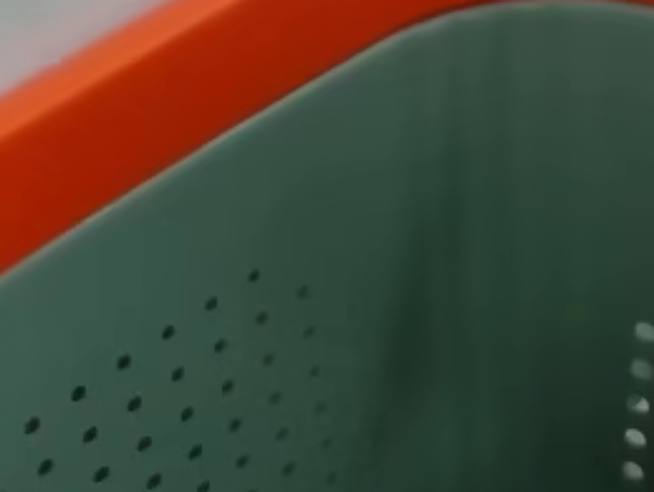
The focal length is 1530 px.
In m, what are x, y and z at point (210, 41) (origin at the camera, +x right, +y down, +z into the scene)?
(-0.018, -0.032, 0.244)

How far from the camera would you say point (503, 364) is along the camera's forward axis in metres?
0.316

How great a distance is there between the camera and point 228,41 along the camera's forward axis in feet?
0.809

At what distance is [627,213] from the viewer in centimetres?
28.8

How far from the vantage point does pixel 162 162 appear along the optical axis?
0.246 metres

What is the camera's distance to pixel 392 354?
31.0 cm

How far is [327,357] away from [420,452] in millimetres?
44

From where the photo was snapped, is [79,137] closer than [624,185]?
Yes

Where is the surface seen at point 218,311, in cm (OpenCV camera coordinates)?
(-1.9, 1.1, 26.8)

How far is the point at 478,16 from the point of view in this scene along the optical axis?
0.902ft

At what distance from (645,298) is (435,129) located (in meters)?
0.053

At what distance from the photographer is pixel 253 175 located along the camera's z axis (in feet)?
0.857

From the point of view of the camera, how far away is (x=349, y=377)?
0.998ft

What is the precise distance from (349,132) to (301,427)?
0.062 metres

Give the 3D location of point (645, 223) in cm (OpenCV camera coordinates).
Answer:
(5.8, -0.4, 28.8)

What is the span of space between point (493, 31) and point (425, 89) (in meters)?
0.015

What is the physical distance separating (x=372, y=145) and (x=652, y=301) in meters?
0.063

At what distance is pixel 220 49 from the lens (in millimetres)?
246

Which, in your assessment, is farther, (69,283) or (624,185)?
(624,185)

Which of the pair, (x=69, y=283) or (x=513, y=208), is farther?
(x=513, y=208)
